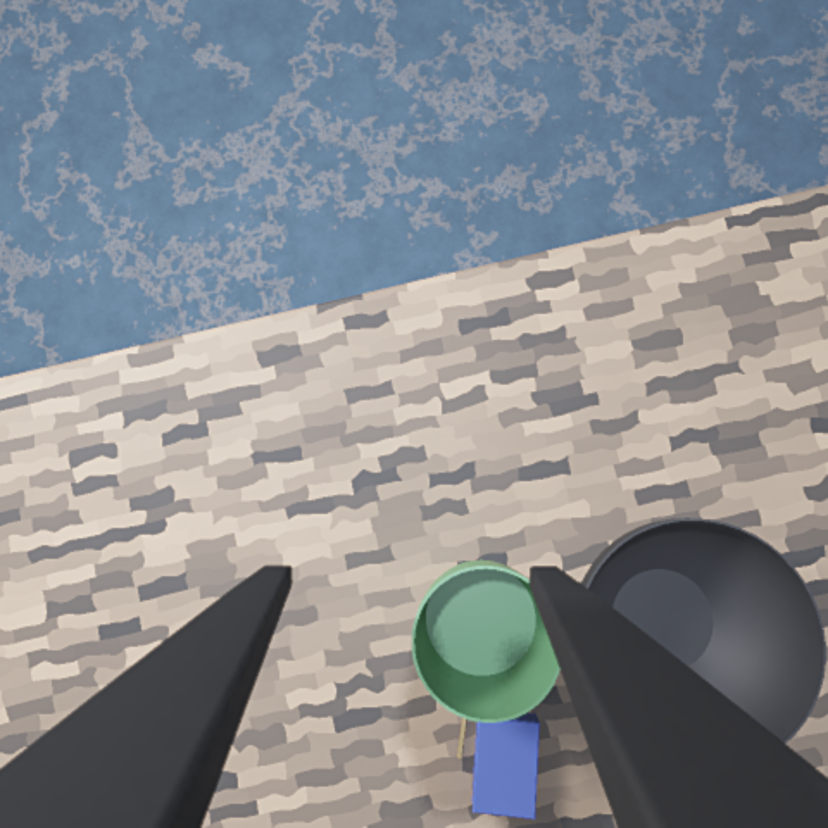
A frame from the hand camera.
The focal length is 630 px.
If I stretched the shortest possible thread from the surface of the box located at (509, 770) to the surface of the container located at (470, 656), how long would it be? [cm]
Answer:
1.8 centimetres
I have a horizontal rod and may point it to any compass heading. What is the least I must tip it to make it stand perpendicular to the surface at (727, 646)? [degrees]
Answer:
54 degrees
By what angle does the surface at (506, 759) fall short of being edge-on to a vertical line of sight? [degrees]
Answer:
90 degrees
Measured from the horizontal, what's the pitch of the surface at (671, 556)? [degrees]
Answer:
38 degrees
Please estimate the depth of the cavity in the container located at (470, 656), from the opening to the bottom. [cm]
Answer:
6.3 centimetres
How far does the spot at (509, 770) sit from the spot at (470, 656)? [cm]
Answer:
6.3 centimetres
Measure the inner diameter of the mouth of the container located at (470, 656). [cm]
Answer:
7.2 centimetres
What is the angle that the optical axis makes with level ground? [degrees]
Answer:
82 degrees
